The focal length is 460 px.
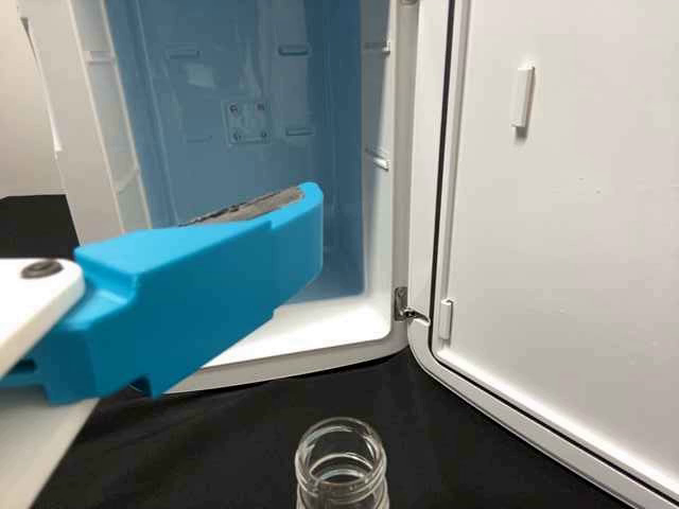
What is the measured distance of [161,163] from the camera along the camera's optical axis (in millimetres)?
514

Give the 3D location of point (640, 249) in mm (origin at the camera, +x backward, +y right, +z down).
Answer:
(-252, 164, -3)

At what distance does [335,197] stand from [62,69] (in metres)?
0.321

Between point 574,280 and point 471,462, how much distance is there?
0.491 feet

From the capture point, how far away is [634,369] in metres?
0.270

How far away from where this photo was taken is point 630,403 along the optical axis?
0.278 meters

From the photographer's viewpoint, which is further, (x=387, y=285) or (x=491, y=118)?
(x=387, y=285)

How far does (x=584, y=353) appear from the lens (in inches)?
11.57

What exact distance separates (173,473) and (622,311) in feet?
1.042

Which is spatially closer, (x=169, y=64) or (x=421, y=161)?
(x=421, y=161)

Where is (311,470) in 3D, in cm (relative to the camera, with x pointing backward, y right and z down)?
(-19.4, -1.0, 9.0)

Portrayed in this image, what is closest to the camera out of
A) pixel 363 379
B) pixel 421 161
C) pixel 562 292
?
pixel 562 292

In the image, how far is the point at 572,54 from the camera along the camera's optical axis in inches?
10.03

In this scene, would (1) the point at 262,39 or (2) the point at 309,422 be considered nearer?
(2) the point at 309,422

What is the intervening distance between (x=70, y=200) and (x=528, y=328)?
330 mm

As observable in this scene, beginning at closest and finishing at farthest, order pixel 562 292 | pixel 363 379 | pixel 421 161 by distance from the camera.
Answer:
1. pixel 562 292
2. pixel 421 161
3. pixel 363 379

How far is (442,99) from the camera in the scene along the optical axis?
0.326 metres

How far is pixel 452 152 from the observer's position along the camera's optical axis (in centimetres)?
33.2

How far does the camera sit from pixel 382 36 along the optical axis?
1.171 feet

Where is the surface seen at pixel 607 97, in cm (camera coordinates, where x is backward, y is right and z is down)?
(-24.6, 14.3, -8.4)

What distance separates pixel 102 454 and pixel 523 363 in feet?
1.062

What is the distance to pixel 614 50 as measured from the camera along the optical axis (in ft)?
0.782

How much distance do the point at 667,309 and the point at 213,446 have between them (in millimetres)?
316
